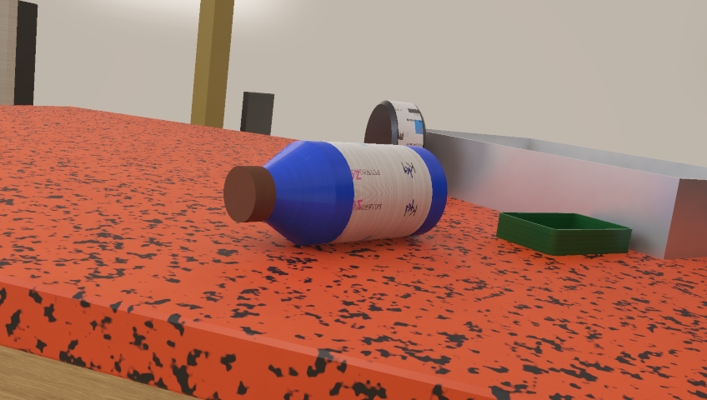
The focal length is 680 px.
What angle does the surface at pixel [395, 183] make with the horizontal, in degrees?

70°

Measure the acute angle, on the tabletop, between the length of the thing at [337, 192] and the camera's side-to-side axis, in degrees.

43°

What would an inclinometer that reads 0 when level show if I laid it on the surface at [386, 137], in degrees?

90°

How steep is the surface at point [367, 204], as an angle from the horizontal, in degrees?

87°

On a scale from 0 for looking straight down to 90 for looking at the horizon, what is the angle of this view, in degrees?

81°

